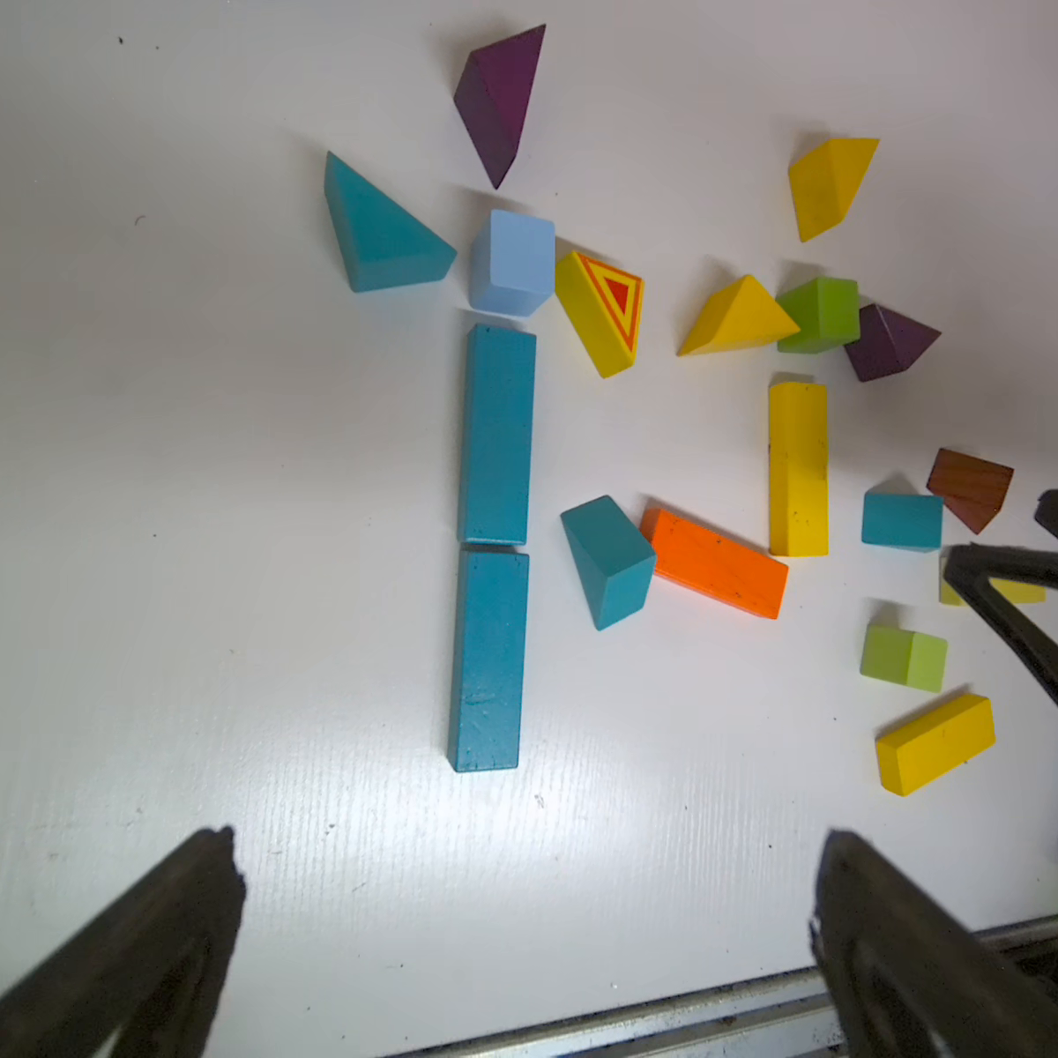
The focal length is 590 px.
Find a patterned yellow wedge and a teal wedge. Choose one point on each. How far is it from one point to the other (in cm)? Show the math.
Patterned yellow wedge: pixel (601, 310), depth ≈ 26.6 cm
Teal wedge: pixel (381, 231), depth ≈ 22.7 cm
Difference across the image ≈ 9.1 cm
Depth difference = 26.6 - 22.7 = 3.9 cm
Total distance = sqrt(difference across the image^2 + depth difference^2) = sqrt(9.1^2 + 3.9^2) = 9.9 cm
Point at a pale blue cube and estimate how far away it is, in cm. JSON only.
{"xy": [513, 262], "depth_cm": 24.7}
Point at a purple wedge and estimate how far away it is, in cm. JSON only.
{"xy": [500, 99], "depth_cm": 24.6}
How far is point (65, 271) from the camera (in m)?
0.214
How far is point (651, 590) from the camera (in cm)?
30.5
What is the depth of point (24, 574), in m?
0.209
